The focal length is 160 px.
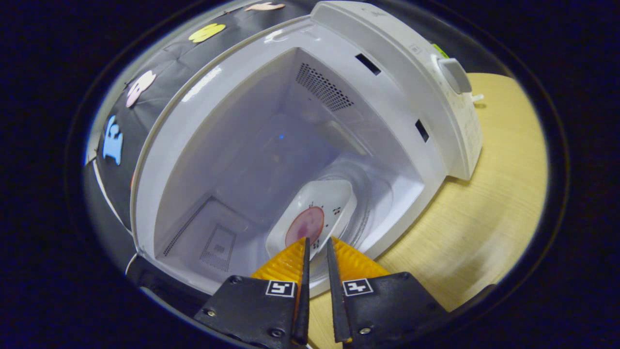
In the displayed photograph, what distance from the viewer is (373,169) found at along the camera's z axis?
210 millimetres

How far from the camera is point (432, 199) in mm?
154

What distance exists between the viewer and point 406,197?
144 millimetres

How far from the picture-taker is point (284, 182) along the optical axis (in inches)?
15.68

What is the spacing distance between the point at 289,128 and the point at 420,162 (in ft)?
0.979

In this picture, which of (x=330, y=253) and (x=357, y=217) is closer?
(x=330, y=253)

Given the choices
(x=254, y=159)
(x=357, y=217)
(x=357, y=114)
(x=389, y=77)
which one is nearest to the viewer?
(x=389, y=77)

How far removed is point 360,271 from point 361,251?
64 millimetres

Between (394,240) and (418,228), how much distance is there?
0.041 metres

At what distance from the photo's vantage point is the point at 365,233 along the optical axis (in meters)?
0.158

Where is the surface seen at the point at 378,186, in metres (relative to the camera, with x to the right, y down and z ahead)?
(0.088, 0.015, 0.187)

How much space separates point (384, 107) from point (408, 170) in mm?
79

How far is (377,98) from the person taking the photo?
9.4 centimetres

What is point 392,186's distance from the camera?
0.554ft

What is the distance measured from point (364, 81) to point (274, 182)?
0.346m

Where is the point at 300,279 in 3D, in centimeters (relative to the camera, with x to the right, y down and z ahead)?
(-0.6, 7.0, 7.4)

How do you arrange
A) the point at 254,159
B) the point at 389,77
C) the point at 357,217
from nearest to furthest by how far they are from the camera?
the point at 389,77
the point at 357,217
the point at 254,159

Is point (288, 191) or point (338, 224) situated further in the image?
point (288, 191)

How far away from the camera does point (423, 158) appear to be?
12.1 centimetres

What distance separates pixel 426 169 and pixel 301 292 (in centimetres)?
16.0

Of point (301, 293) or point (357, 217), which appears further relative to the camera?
point (357, 217)

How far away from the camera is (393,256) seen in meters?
0.146

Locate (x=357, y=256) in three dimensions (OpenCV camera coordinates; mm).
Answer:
(36, 70, 103)
